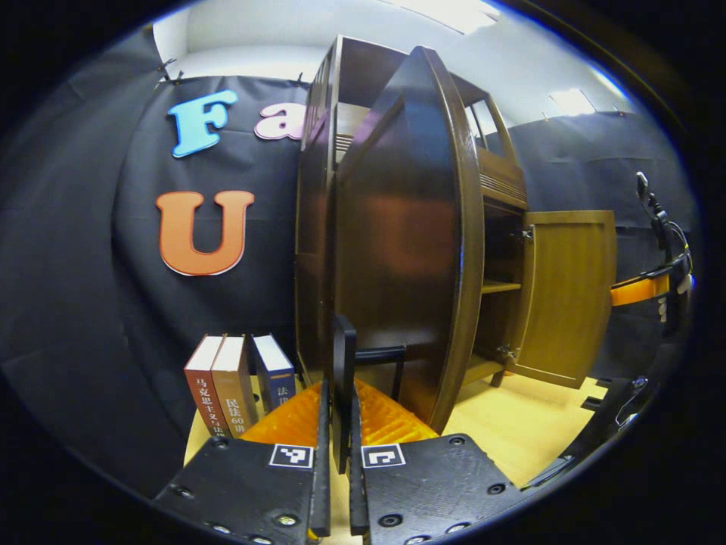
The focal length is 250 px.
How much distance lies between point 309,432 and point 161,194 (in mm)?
795

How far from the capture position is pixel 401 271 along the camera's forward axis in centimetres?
15.8

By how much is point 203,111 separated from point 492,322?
122.3cm

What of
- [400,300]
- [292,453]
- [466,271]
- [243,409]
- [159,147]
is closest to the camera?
[292,453]

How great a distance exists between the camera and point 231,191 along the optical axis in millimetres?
615

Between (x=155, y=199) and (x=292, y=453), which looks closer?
(x=292, y=453)

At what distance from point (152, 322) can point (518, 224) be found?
1.09 meters

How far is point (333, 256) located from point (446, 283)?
0.697ft

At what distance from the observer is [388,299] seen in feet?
0.58

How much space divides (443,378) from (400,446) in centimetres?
5.7

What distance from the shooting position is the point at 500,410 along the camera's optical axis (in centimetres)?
44.6

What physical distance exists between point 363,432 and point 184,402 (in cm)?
89.3

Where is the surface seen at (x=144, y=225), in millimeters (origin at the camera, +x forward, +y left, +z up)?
(480, 634, 162)

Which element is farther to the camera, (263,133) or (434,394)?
(263,133)

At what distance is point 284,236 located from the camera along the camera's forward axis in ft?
2.32

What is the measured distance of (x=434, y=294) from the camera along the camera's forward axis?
0.414 feet

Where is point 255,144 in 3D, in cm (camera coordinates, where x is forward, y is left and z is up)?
(63.3, 33.9, 47.7)

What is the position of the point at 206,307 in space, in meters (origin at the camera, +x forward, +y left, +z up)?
(0.601, 0.462, -0.119)

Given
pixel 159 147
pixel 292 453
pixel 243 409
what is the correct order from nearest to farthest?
pixel 292 453
pixel 243 409
pixel 159 147

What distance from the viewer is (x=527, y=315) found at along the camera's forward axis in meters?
0.52

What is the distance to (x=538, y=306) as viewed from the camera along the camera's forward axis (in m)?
0.49

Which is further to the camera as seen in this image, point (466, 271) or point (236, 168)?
point (236, 168)

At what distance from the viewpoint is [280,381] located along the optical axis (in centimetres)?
27.7
